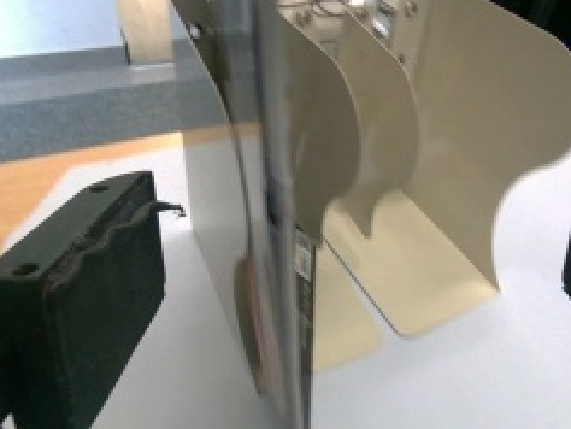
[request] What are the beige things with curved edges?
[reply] They look like metal bookends or dividers of a file rack.
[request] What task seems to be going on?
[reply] The gripper seems to be placing or removing a thin, upright item at a beige rack or set of bookends.
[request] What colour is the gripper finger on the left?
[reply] The gripper finger on the left is black.
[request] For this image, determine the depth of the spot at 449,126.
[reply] Approx. 35 cm.
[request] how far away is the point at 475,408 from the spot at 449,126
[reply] Approx. 18 cm.
